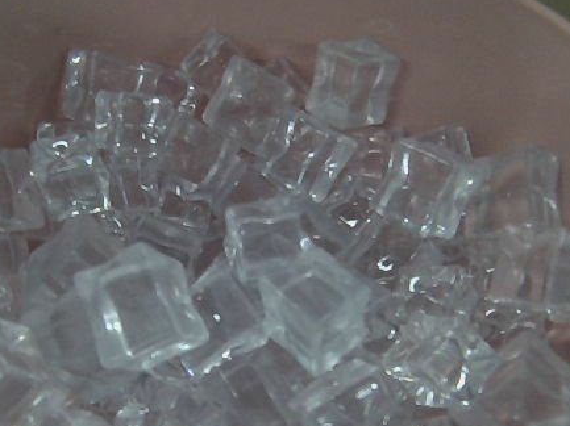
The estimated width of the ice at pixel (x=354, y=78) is 26 mm.
